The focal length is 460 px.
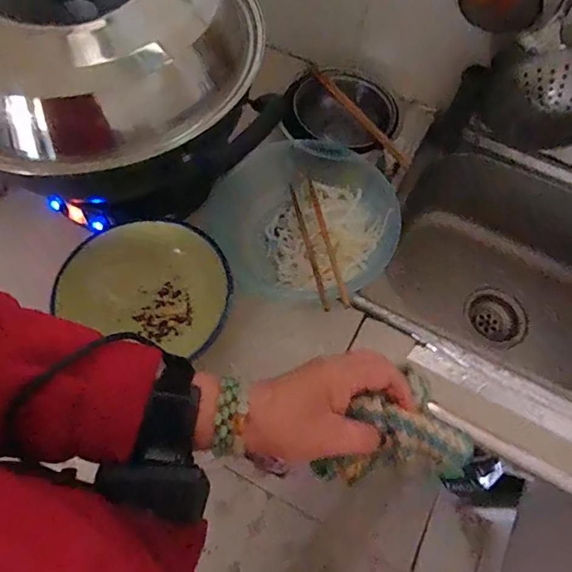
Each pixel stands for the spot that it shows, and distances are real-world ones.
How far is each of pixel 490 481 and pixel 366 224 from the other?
73.2 centimetres

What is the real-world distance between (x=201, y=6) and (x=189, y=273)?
11.48 inches

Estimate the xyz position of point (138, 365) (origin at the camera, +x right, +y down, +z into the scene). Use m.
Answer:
(-0.097, 0.052, 0.299)

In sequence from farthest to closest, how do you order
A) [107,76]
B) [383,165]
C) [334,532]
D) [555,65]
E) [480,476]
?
[334,532], [480,476], [383,165], [555,65], [107,76]

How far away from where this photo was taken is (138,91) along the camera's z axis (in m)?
0.424

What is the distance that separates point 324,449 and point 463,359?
0.317m

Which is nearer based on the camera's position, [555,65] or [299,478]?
[555,65]

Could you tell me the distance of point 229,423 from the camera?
297 mm

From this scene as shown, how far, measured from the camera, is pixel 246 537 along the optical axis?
1141 mm

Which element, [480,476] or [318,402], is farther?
[480,476]

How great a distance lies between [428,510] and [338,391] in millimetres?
1032

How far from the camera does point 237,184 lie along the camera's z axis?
627mm

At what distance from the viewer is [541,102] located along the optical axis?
54.4 centimetres

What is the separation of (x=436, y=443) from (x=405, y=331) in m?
0.264

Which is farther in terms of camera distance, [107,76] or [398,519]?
[398,519]

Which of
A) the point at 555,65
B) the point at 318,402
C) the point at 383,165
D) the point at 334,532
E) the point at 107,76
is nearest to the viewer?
the point at 318,402

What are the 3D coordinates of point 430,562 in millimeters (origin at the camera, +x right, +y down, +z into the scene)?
(359, 688, 1132)

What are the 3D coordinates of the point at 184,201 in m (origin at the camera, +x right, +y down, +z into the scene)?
(-0.129, -0.108, 0.581)

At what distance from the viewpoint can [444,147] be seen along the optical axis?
69.3cm

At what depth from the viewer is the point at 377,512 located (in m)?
1.148

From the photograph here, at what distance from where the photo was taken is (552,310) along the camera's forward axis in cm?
80.6

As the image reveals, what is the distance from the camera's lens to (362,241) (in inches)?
23.09

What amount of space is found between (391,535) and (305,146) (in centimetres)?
99.3
